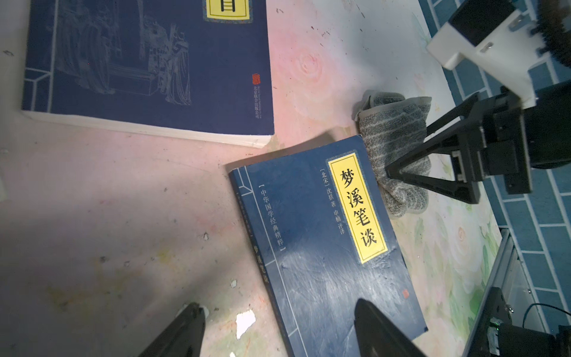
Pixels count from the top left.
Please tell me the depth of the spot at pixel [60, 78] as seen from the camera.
101 mm
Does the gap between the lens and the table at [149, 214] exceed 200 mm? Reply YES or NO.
NO
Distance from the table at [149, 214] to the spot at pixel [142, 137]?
44 mm
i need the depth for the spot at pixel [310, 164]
167 mm
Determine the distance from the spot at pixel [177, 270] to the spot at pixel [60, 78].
111 mm
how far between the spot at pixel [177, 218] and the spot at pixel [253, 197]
49 mm
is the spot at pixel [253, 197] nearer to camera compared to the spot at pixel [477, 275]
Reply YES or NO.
YES
